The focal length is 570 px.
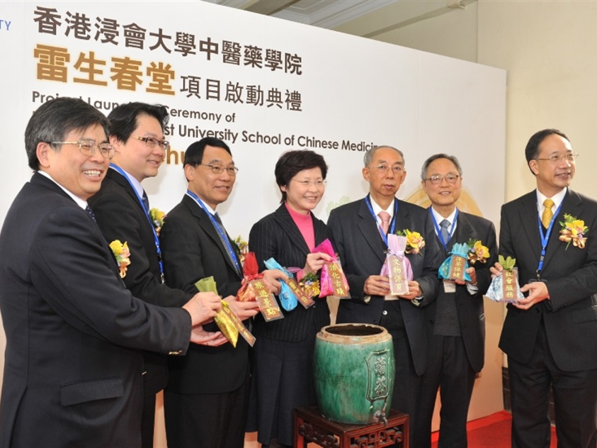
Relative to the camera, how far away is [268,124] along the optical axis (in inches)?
127

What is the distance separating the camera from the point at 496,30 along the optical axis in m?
4.48

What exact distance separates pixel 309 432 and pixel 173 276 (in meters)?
0.85

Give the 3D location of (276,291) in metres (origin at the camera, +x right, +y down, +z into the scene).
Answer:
(-0.09, 0.27, 2.31)

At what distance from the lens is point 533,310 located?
2843 millimetres

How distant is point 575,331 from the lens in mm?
2758

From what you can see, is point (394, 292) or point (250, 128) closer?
point (394, 292)

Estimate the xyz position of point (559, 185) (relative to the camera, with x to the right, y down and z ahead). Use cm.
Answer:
(130, -19, 284)

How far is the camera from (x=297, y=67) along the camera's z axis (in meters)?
3.33

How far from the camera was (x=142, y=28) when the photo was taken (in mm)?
2811

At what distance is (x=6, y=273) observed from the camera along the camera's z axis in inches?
60.5

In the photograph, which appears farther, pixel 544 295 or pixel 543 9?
pixel 543 9

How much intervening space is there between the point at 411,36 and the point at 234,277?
3.86 meters

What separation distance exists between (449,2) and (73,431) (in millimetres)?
4500

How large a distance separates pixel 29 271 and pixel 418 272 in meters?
1.87

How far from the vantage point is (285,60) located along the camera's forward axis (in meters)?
3.29

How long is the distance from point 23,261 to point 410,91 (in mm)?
2985

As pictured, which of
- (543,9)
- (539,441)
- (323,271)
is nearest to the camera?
(323,271)

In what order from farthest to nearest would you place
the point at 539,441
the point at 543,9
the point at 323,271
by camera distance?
the point at 543,9
the point at 539,441
the point at 323,271

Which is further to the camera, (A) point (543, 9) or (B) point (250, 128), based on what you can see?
(A) point (543, 9)

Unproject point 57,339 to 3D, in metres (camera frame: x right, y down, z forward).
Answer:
(-0.64, 0.31, 1.54)

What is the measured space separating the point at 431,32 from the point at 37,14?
359 cm

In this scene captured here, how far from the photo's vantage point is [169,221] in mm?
2230
